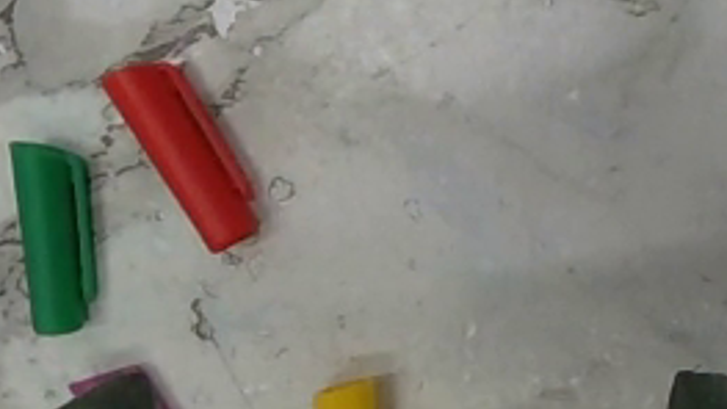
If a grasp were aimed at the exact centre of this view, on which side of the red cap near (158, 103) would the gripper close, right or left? Right
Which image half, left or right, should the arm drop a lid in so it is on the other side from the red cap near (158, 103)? Right
